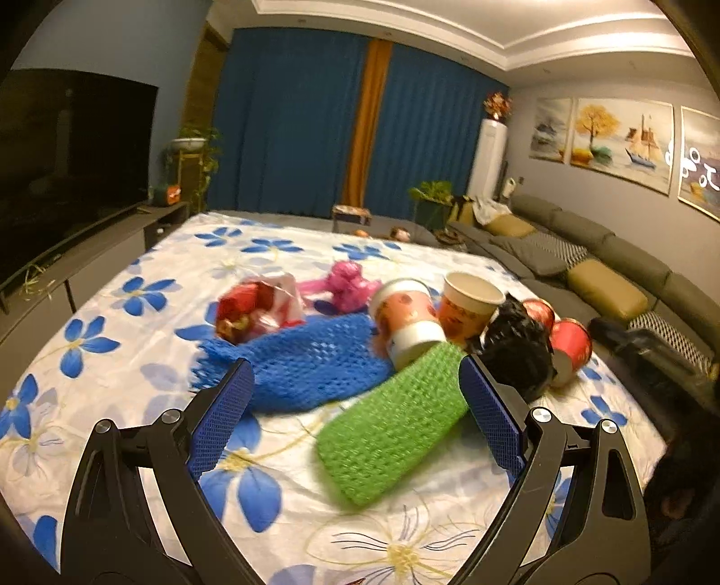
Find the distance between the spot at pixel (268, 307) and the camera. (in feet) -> 0.7 feet
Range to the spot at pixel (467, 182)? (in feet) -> 10.6 feet
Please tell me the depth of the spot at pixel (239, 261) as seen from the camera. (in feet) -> 1.3 feet
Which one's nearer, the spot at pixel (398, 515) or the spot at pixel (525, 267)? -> The spot at pixel (398, 515)
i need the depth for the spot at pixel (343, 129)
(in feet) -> 9.2 feet
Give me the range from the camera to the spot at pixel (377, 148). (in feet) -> 9.7 feet
